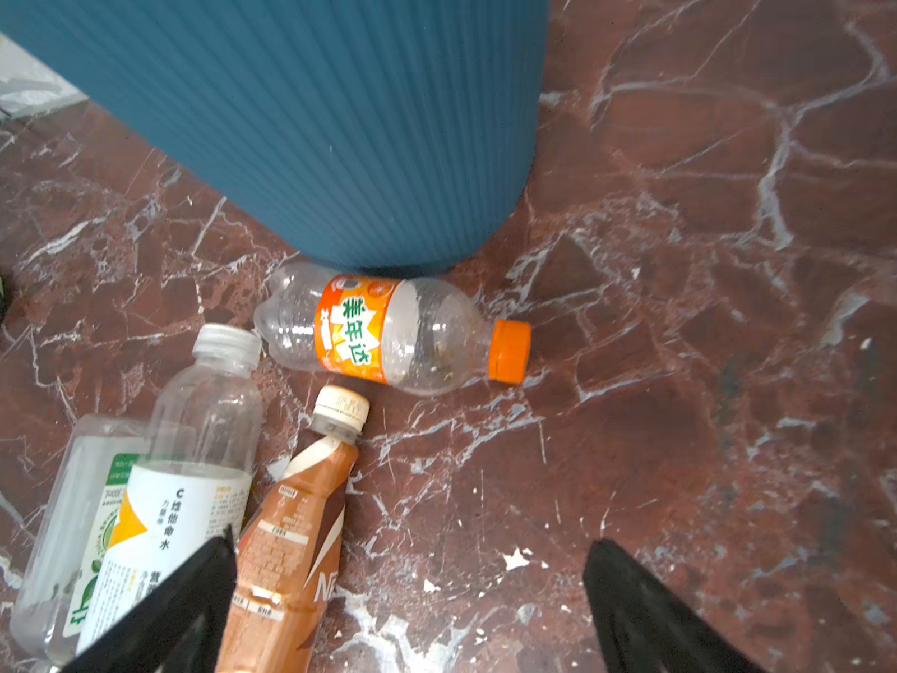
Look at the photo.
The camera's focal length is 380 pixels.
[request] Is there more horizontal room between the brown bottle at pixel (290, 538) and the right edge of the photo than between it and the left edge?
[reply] Yes.
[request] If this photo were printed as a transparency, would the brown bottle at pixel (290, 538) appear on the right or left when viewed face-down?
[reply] Right.
